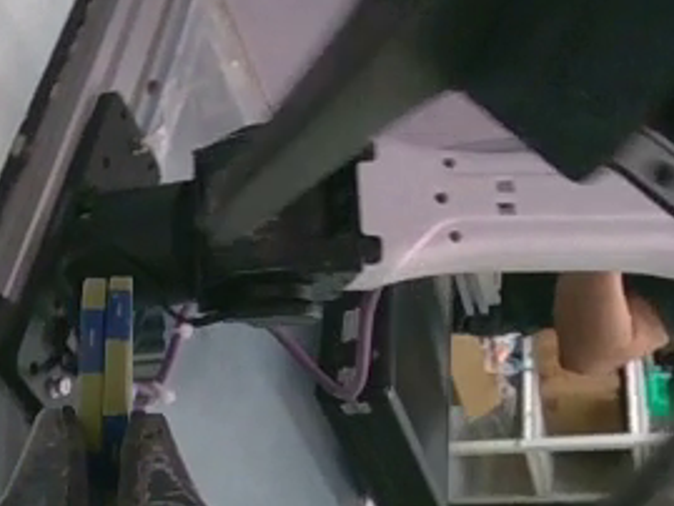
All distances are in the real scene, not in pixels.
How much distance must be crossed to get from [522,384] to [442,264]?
368.5cm

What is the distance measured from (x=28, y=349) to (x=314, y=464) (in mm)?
422

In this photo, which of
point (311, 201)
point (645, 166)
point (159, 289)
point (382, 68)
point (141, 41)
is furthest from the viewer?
point (141, 41)

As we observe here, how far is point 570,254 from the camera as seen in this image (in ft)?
1.690

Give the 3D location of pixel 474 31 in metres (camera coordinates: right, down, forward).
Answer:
(0.026, -0.043, 0.223)

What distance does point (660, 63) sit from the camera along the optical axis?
0.216 m

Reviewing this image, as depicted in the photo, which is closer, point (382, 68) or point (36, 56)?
point (382, 68)

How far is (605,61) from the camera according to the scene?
8.72 inches

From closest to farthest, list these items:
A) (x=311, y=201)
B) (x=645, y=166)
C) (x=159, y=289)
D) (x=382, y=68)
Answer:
(x=382, y=68)
(x=645, y=166)
(x=311, y=201)
(x=159, y=289)

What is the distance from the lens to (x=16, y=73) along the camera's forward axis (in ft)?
1.719

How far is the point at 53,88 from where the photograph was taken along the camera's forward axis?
0.559 metres

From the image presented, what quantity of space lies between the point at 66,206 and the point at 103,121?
0.228 ft

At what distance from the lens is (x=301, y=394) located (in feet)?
2.817

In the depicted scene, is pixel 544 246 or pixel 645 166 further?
pixel 544 246

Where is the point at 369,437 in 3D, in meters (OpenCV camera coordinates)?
(0.023, 0.151, 0.899)

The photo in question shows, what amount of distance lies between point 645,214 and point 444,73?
307 millimetres

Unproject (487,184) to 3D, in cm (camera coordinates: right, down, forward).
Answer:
(6.4, -3.1, 51.1)

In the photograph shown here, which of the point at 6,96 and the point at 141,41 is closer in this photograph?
the point at 6,96

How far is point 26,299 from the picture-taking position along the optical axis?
48.9 cm

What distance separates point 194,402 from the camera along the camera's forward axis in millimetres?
668

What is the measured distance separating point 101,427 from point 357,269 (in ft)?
1.194

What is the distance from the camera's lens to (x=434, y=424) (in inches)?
38.95

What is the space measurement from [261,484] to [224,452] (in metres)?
0.069
